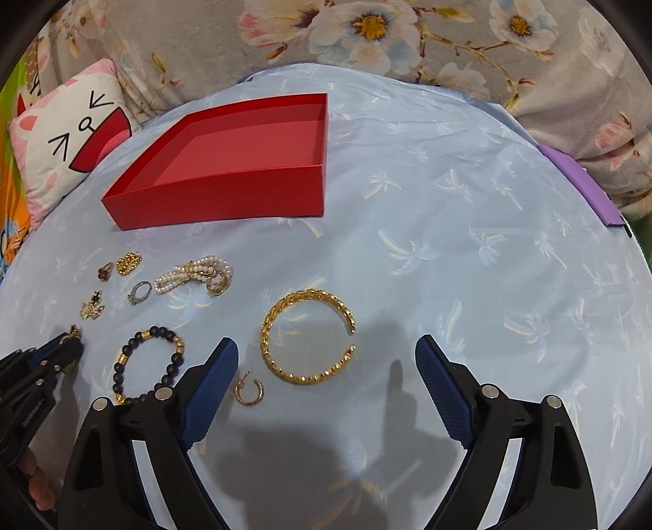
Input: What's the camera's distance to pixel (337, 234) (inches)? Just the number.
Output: 7.9
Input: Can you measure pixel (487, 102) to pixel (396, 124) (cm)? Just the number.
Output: 26.6
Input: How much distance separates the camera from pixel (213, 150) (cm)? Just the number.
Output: 30.6
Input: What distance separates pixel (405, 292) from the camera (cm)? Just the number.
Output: 16.6
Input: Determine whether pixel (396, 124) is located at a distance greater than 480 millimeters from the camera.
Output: no
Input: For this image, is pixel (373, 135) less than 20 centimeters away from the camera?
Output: no
